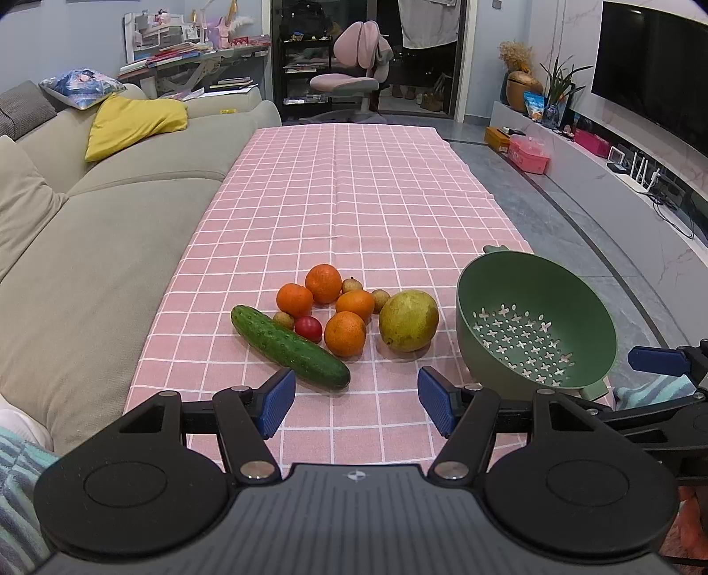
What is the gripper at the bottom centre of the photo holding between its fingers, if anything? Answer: It isn't holding anything.
Find the distance between the yellow cushion at (133, 121) and the camera. (in centimetres) Answer: 92.0
Estimate how far from the lens the red tomato at (309, 327) is. (in centimetres) Answer: 35.8
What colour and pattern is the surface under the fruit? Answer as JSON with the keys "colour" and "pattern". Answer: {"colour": "pink", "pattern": "white grid"}
From the camera's point of view, is the empty green colander at (536, 327) or the TV bench at (617, 181) farther away? Answer: TV bench
Does the pink checked tablecloth at (354, 198) appear deeper in the image than the yellow-green pear at (408, 313)? (Y/N) Answer: Y
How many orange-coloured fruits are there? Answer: There are four orange-coloured fruits.
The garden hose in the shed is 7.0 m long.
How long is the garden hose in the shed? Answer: The garden hose is 7.0 m long.
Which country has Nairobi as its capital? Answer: Nairobi is the capital of Kenya.
